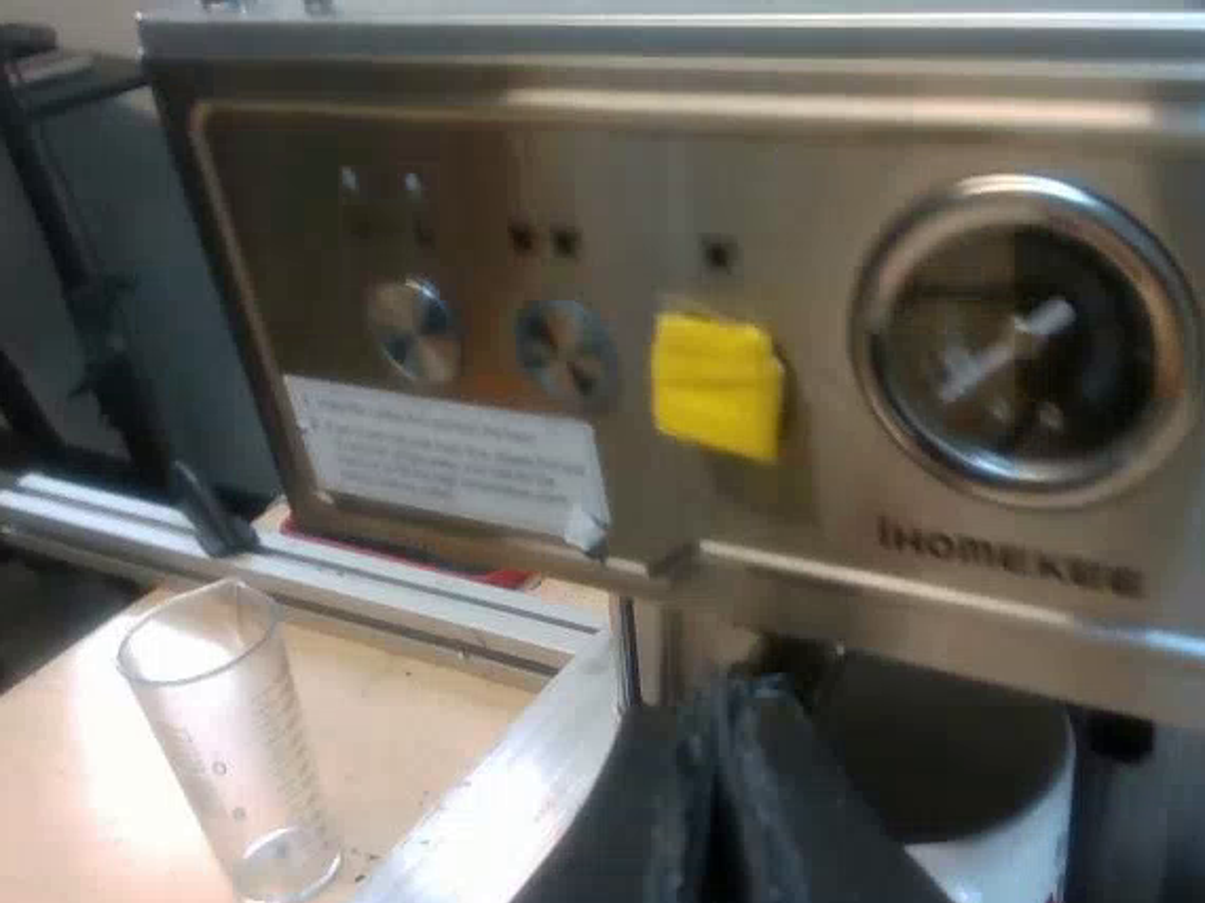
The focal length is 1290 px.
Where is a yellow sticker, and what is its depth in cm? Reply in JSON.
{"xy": [713, 383], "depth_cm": 19.1}
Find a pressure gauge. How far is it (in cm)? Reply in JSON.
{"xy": [1026, 347], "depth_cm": 17.0}
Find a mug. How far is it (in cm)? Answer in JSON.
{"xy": [1015, 885], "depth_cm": 28.3}
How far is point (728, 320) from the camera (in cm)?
18.8
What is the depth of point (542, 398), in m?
0.21
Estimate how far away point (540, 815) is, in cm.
43.6
